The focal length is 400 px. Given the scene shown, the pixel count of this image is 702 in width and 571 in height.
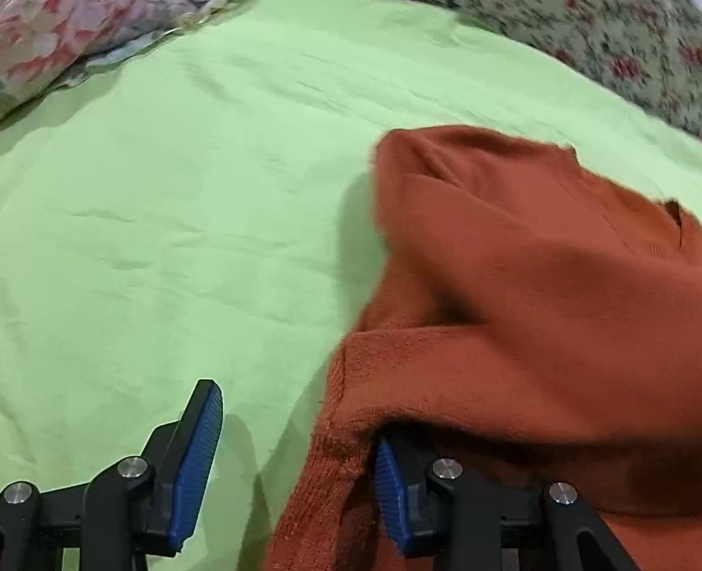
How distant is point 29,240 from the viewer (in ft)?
0.516

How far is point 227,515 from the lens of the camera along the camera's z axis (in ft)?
0.375

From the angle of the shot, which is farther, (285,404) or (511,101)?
(511,101)

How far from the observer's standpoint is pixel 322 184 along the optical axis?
8.52 inches

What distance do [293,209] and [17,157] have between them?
0.199m

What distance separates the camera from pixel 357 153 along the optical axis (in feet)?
0.786

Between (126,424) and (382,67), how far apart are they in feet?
1.020

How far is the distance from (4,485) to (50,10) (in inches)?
12.57

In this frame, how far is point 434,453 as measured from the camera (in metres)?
0.090

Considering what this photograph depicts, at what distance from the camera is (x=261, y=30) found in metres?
0.294

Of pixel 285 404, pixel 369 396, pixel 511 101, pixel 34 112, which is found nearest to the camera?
pixel 369 396

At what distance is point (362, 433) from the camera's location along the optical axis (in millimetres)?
101

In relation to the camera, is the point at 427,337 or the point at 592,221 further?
the point at 592,221

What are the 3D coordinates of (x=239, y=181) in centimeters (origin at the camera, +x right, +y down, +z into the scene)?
(-5.9, -5.6, 20.5)

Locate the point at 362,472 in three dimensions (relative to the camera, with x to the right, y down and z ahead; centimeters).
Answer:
(0.5, 5.3, 10.6)

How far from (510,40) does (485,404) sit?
415mm

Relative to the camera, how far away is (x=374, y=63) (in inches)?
11.72

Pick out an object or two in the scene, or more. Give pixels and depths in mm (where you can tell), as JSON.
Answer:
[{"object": "green bedsheet", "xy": [71, 241], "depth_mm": 162}, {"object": "rust-orange knit garment", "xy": [558, 320]}]
